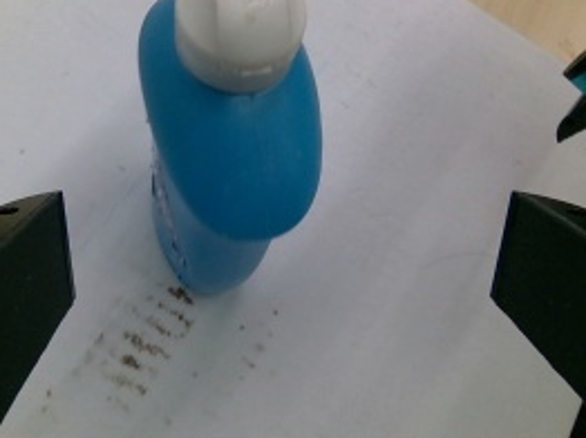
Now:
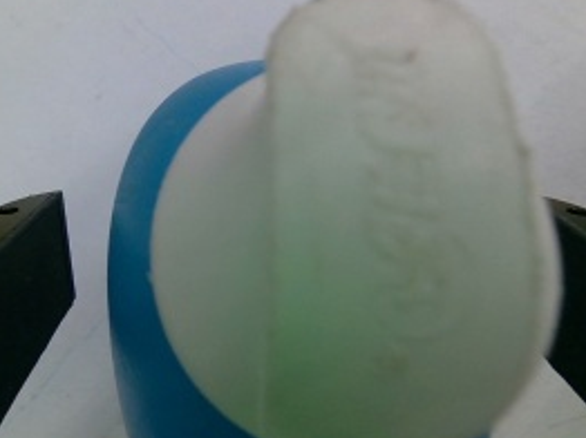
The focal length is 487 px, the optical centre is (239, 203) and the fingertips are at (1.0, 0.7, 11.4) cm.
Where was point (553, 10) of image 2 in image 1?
out of view
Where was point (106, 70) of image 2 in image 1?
[69, 53]
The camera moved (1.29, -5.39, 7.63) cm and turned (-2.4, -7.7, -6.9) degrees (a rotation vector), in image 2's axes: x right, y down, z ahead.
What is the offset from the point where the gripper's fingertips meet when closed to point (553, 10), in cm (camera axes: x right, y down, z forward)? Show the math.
Match in image 1: out of view, so can't triangulate
Depth by eye ≈ 26.4 cm
Right of the camera ≈ 17.2 cm
Down from the camera ≈ -10.6 cm
Offset = (right, down, depth) - fingertips = (17.2, -10.6, 26.4) - (1.0, 0.7, 11.4) = (16.2, -11.3, 15.0) cm
Between the fingers? no
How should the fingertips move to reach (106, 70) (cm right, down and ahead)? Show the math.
Match in image 1: (69, 53)
Lens distortion: small
Corrected for the turn = (69, 53) rotated by (2.4, 7.7, 6.9) degrees = (157, 21)
Parallax in x = 157 - 106 = 51 px
Pixels from centre = 157 - 239 = -82 px
Depth = (focal length × move right - pixels from centre × move ahead) / parallax = (487 × 1.29 - (-82) × 7.63) / 51 = (628.23 - (-625.66)) / 51 = 1253.89 / 51 = 24.6 cm
Right of the camera = (x - centre x) × depth / focal length = (106 - 239) × 24.6 / 487 = -6.7 cm
Down from the camera = (y - centre y) × depth / focal length = (70 - 203) × 24.6 / 487 = -6.7 cm
Offset = (right, down, depth) - fingertips = (-6.7, -6.7, 24.6) - (1.0, 0.7, 11.4) = (-7.7, -7.4, 13.2) cm
Between the fingers? no
